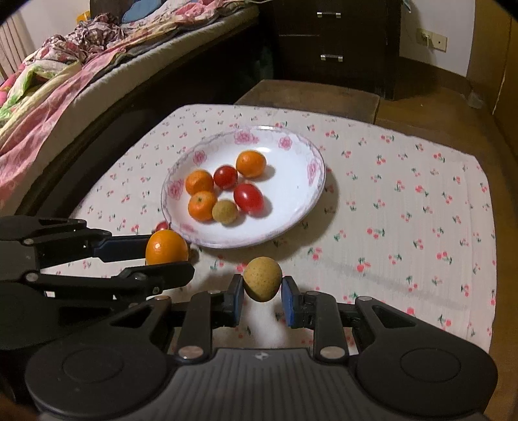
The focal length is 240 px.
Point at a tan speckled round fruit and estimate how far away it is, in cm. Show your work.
Location: (262, 278)
Edge pixels: (250, 297), (274, 260)
Size in the image = sqrt((274 - 250)^2 + (297 - 260)^2) = 44 px
Real size: about 2.8 cm
Distance from the camera = focal length * real size / size in the image = 240 * 2.8 / 44 = 15.3 cm
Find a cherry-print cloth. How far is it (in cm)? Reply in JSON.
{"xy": [405, 210], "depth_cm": 23.3}
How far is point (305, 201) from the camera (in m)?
0.235
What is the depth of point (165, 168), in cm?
34.3
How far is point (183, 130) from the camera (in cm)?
40.4
